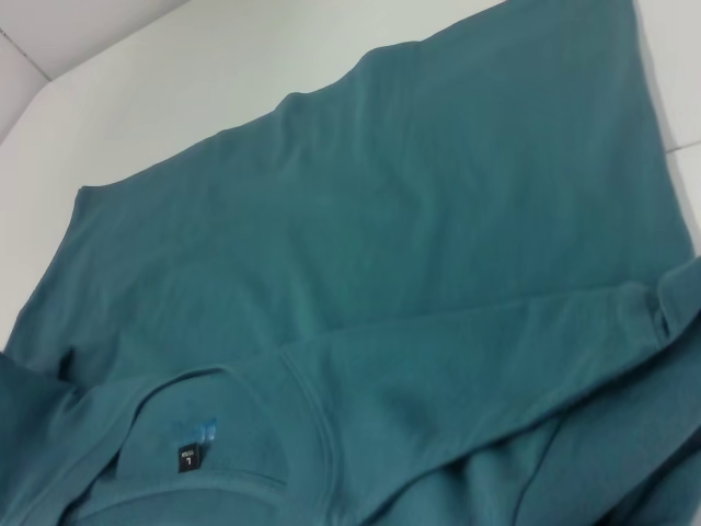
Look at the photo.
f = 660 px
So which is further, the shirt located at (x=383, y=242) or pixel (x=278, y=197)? Pixel (x=278, y=197)
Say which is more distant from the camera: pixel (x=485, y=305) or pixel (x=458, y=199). Pixel (x=458, y=199)
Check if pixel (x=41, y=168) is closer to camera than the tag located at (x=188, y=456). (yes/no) No
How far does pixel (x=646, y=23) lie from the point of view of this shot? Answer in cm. 39.2 cm
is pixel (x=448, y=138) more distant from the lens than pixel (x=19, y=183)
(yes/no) No
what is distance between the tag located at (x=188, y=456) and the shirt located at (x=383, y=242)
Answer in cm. 16.0 cm
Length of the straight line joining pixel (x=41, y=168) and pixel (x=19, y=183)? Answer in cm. 3.8 cm
